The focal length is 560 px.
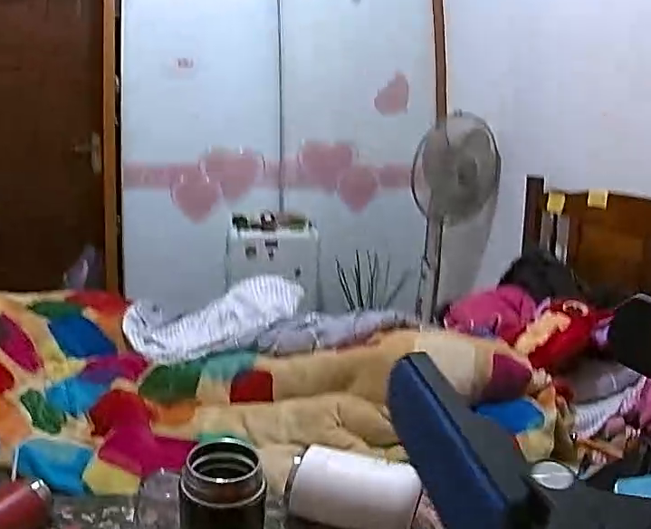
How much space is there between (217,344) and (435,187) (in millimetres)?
1212

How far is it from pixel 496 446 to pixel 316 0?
2.538 m

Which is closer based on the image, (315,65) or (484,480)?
(484,480)

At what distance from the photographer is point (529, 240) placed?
191.3 centimetres

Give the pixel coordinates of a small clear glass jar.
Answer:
(158, 516)

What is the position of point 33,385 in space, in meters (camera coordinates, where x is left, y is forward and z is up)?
(0.547, 0.952, -0.247)

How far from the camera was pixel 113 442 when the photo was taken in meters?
0.798

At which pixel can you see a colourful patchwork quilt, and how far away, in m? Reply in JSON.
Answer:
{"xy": [90, 358], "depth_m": 1.157}

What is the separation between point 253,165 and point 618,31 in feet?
5.292

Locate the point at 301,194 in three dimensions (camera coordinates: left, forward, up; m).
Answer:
(0.108, 2.492, 0.314)

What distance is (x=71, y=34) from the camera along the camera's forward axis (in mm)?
2576

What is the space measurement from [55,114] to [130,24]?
0.834 m

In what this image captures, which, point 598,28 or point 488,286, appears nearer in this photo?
point 598,28

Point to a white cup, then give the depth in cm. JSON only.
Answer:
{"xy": [353, 491], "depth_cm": 55.3}

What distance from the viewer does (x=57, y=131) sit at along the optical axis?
8.765 feet

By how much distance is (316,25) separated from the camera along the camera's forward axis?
2.355m

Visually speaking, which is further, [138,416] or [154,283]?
[154,283]

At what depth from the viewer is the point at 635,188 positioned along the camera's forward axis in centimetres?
146.0

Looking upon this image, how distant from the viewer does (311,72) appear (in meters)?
2.395

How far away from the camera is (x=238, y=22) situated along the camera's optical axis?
7.422ft
